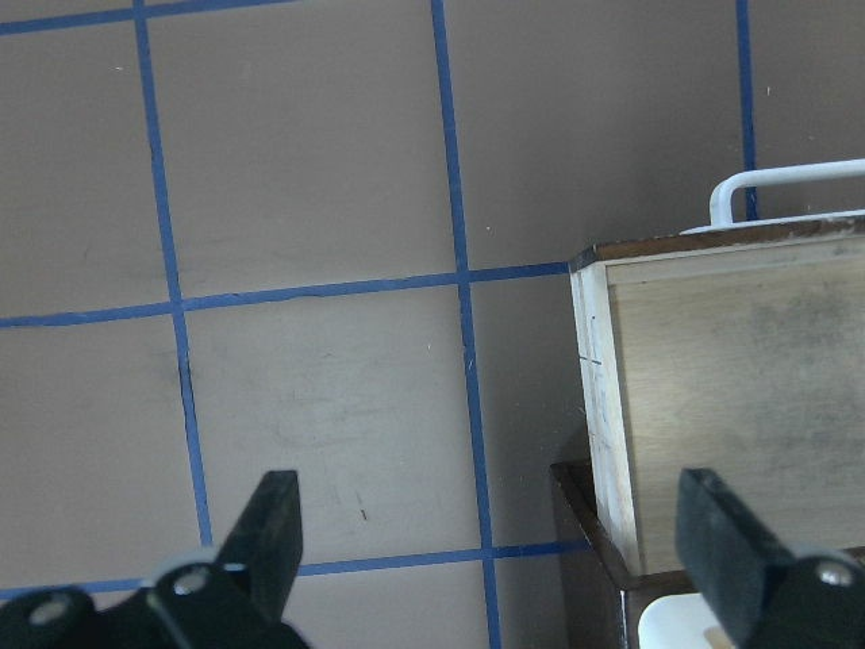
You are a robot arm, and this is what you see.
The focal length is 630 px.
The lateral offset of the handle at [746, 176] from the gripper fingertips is 6.2 in right.
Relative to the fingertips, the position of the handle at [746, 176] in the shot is higher.
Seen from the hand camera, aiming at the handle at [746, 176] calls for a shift up.
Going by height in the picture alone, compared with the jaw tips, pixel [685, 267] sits higher.
